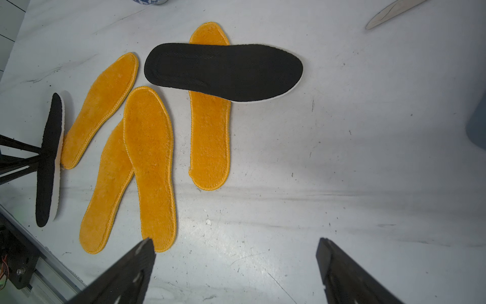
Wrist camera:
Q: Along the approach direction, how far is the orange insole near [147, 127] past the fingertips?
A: 7.6 in
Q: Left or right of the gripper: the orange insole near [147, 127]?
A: left
